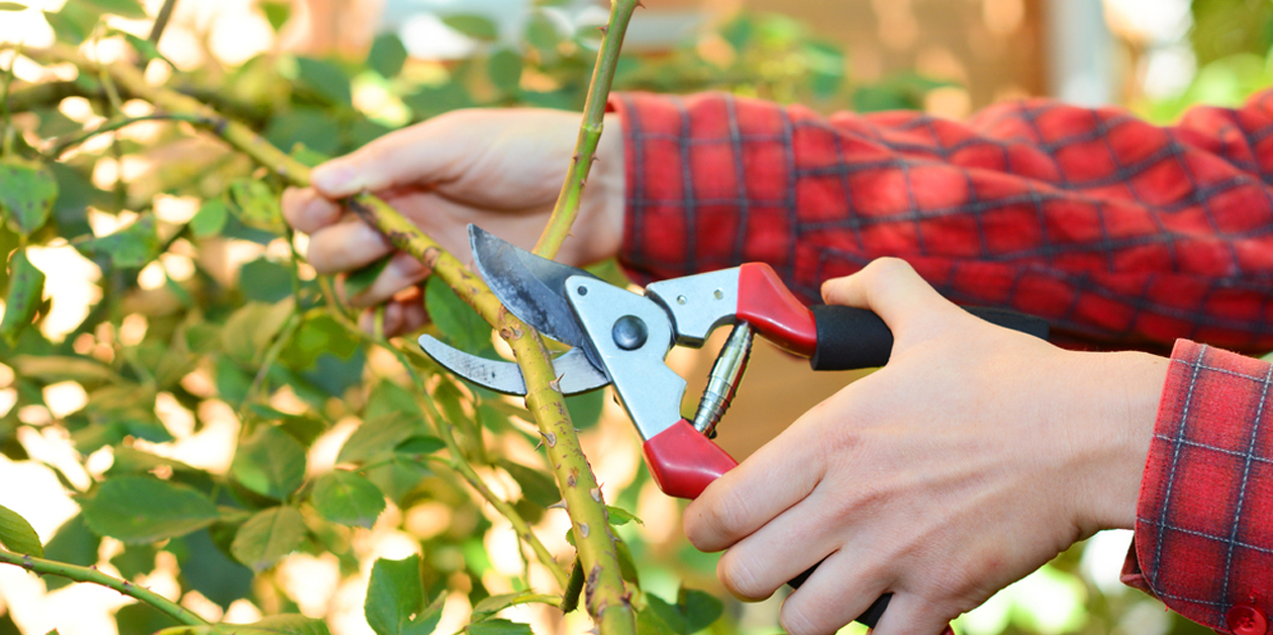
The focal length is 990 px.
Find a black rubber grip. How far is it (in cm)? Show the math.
Position in the image: (875, 336)
Endpoints: (818, 341), (1043, 321)
Size in the image = sqrt((1043 - 818)^2 + (341 - 321)^2) = 226 px
Physical size: about 7.2 cm
Depth = focal length * physical size / size in the image = 990 * 7.2 / 226 = 31.5 cm
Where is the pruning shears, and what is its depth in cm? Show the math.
Position in the image: (670, 323)
Endpoints: (420, 338), (1047, 333)
Size in the image = sqrt((1047 - 420)^2 + (338 - 333)^2) = 627 px
Physical size: about 20.3 cm
Depth = focal length * physical size / size in the image = 990 * 20.3 / 627 = 32.1 cm
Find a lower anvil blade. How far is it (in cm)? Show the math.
Position in the image: (510, 374)
Endpoints: (424, 351), (607, 381)
Size in the image = sqrt((607 - 424)^2 + (381 - 351)^2) = 185 px
Physical size: about 5.9 cm
Depth = focal length * physical size / size in the image = 990 * 5.9 / 185 = 31.6 cm
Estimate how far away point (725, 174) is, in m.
0.477
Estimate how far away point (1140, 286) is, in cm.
46.0
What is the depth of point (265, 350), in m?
0.399
